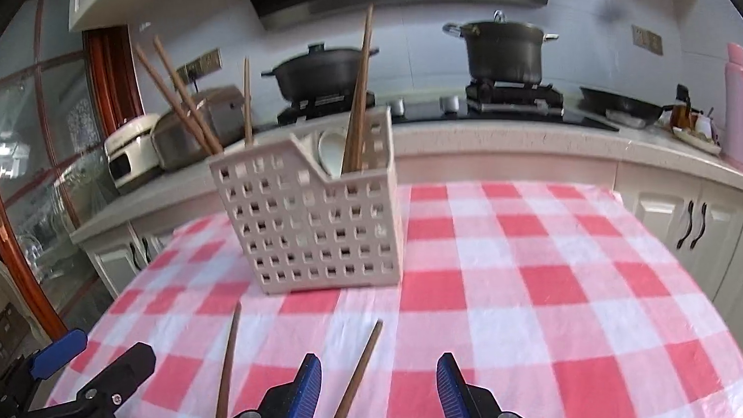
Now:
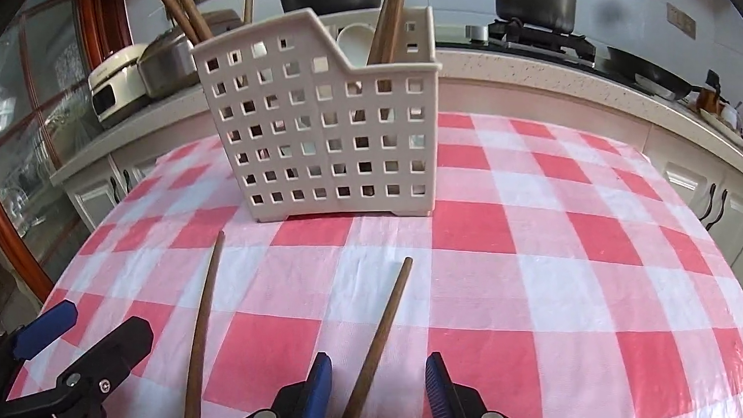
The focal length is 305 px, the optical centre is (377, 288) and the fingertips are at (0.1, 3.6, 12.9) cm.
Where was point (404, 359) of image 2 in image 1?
[372, 394]
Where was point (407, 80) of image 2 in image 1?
[368, 185]
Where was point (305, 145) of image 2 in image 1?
[299, 237]
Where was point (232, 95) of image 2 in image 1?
[242, 200]
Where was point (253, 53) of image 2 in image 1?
[255, 168]
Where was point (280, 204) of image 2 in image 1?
[284, 281]
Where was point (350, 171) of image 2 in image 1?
[334, 256]
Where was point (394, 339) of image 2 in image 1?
[366, 380]
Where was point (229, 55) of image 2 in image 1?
[237, 168]
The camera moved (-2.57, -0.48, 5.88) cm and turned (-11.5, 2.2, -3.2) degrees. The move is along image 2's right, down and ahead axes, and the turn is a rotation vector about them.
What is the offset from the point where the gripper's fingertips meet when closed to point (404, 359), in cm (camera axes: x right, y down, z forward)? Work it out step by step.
Match in image 1: (372, 394)
Lens distortion: small
Corrected for the turn = (372, 394) rotated by (11.5, -2.2, 3.2) degrees = (357, 328)
Shift in x = 357 - 404 = -47 px
Pixels from centre = 357 - 377 = -20 px
Depth = (focal length · move right - pixels from centre · move ahead) / shift = (305 · (-2.57) - (-20) · 5.88) / (-47) = (-783.85 - (-117.6)) / (-47) = -666.25 / (-47) = 14.2 cm
Right of the camera = (x - centre x) · depth / focal length = (404 - 377) · 14.2 / 305 = 1.3 cm
Down from the camera = (y - centre y) · depth / focal length = (359 - 288) · 14.2 / 305 = 3.3 cm
Offset = (right, down, depth) - fingertips = (1.3, 3.3, 14.2) - (0.1, 3.6, 12.9) = (1.2, -0.3, 1.3) cm
Between the fingers? maybe
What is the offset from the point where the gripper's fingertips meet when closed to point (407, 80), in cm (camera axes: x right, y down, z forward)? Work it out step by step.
Match in image 1: (368, 185)
Lens distortion: too large to triangulate
Depth by eye ≈ 13.5 cm
Right of the camera ≈ 1.6 cm
Down from the camera ≈ -11.2 cm
Offset = (right, down, depth) - fingertips = (1.6, -11.2, 13.5) - (0.1, 3.6, 12.9) = (1.5, -14.8, 0.6) cm
Between the fingers? no
